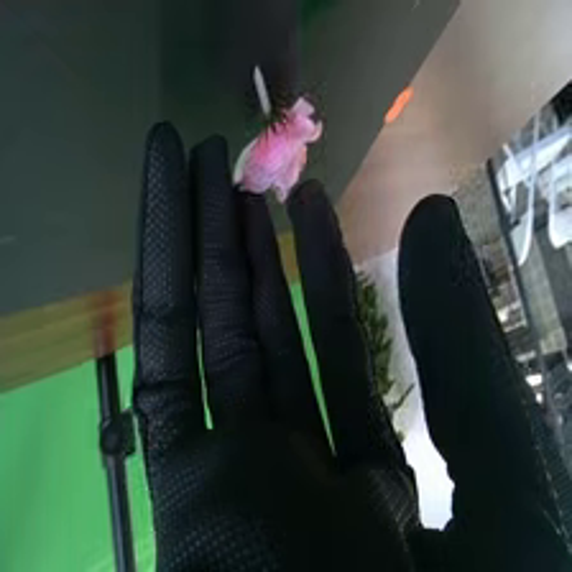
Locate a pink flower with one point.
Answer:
[282,154]

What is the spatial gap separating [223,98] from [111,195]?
0.076 meters

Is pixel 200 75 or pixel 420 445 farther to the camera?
pixel 420 445

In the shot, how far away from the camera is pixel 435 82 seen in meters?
0.209

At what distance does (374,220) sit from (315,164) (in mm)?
172

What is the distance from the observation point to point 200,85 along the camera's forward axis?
0.451ft

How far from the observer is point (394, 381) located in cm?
298.2

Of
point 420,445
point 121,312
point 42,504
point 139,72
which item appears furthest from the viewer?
point 420,445

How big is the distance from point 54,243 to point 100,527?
102.8 centimetres

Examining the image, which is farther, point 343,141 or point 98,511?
point 98,511

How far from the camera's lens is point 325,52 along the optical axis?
0.153m

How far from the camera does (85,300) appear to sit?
0.234 meters

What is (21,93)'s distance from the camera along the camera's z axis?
112 mm

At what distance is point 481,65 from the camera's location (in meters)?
0.214

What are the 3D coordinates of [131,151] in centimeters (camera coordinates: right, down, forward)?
(-8.2, -3.9, 15.0)

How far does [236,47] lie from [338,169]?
0.435ft

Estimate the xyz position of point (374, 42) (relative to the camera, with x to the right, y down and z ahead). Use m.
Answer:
(0.048, -0.076, 0.161)

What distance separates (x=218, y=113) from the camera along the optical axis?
6.05 inches
